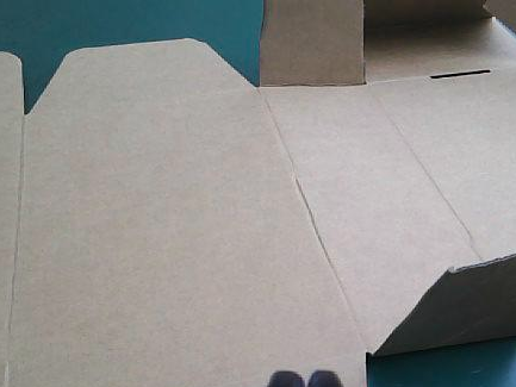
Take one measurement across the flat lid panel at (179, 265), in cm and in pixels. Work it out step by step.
True span ≈ 19.2 cm
Edge pixels: (13, 336), (305, 213)
Span in pixels = √((305 - 13)² + (336 - 213)²) = 317 px
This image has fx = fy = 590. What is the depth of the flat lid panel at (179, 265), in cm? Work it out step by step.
Distance = focal length · true span / span in pixels = 590 · 19.2 / 317 = 35.7 cm
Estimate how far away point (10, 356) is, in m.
0.311
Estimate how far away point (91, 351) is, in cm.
31.6
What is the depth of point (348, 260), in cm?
37.3
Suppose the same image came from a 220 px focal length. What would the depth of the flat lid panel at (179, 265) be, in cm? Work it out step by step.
Distance = focal length · true span / span in pixels = 220 · 19.2 / 317 = 13.3 cm
